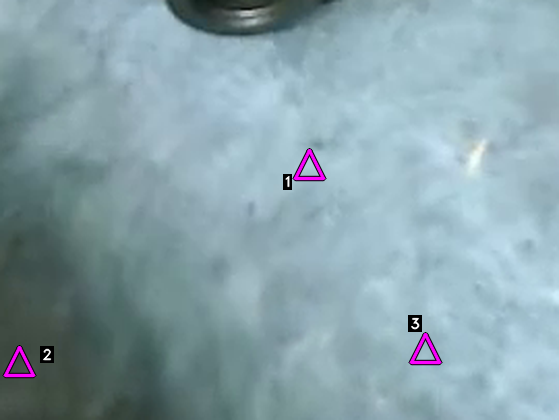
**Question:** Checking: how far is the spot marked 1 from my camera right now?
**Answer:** 109 mm

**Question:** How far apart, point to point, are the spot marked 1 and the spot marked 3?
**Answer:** 24 mm

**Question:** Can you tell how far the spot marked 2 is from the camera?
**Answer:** 97 mm

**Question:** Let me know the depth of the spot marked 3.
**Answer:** 103 mm

